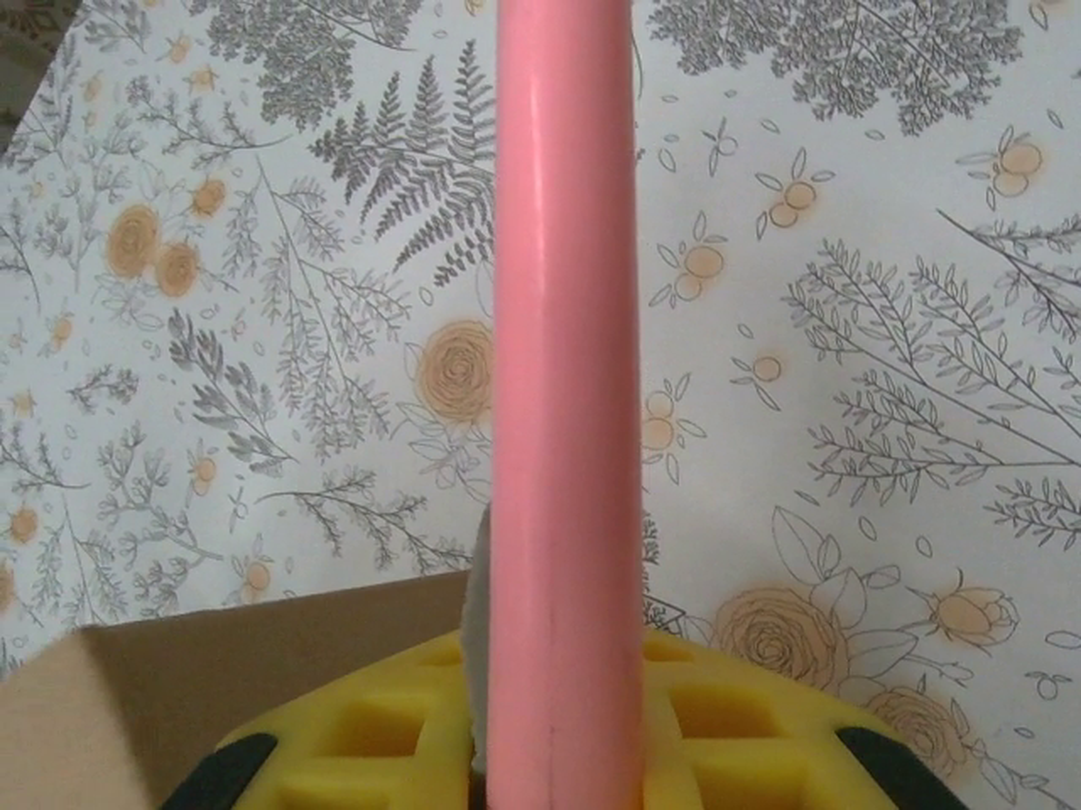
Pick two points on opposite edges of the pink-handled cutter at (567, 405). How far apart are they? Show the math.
Physical span ≈ 1.2 cm
Opposite edges: (495, 405), (639, 405)
Span in the image = 639 − 495 = 144 px
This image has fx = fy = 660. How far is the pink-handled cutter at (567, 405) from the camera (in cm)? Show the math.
Distance = focal length × physical span / span in the image = 660 × 1.2 / 144 = 5.5 cm
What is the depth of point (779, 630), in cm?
20.4
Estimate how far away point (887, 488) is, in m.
0.197
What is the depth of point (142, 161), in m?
0.350
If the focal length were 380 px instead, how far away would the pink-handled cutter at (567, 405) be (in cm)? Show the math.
Distance = focal length × physical span / span in the image = 380 × 1.2 / 144 = 3.2 cm
